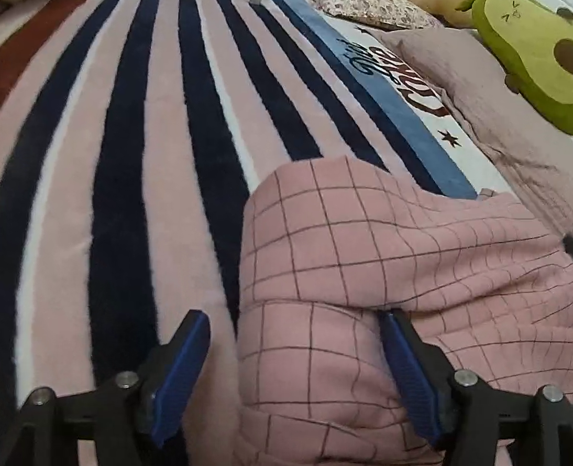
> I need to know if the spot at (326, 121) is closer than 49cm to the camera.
Yes.
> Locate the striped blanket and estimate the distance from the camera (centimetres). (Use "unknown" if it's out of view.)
(89, 114), 20.1cm
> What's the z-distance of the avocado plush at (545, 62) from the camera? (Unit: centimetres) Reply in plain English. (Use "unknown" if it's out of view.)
Maybe 41.5cm.
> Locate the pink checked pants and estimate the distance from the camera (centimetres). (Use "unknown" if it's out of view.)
(404, 277), 12.0cm
